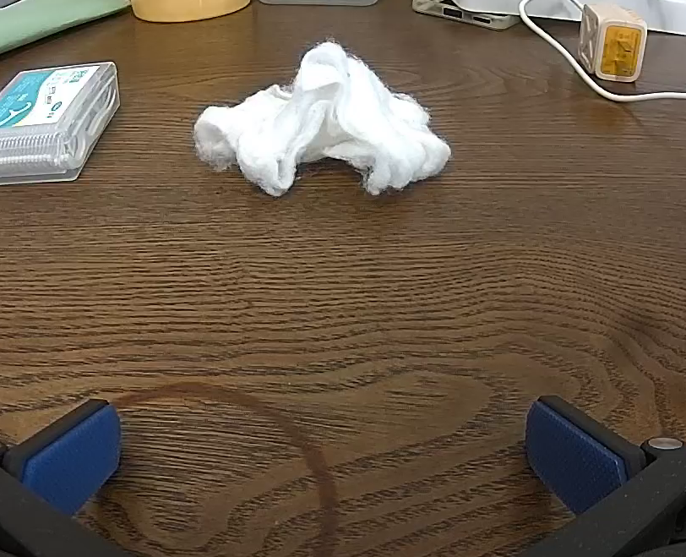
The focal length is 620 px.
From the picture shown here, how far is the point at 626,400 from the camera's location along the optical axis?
0.16 metres

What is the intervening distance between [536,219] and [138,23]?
33.6cm

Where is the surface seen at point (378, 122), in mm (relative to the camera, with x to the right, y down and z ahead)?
(13, -57, 225)

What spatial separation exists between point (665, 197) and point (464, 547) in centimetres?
18.3

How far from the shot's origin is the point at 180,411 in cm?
15.6

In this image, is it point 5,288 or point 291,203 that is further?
point 291,203

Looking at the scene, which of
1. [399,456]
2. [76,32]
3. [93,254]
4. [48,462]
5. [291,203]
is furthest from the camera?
[76,32]

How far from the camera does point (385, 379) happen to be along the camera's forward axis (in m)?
0.17

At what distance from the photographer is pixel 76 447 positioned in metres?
0.10

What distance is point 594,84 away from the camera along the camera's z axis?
318 millimetres

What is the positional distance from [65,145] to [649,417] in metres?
0.23

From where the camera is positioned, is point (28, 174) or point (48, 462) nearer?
point (48, 462)

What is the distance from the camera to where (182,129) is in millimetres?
277

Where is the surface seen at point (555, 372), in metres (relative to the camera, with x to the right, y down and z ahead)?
(0.060, 0.027, 0.168)

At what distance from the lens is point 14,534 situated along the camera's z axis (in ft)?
0.20

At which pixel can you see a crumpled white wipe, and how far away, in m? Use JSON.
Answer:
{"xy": [325, 118], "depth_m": 0.225}

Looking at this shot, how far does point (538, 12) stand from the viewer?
40.0 cm
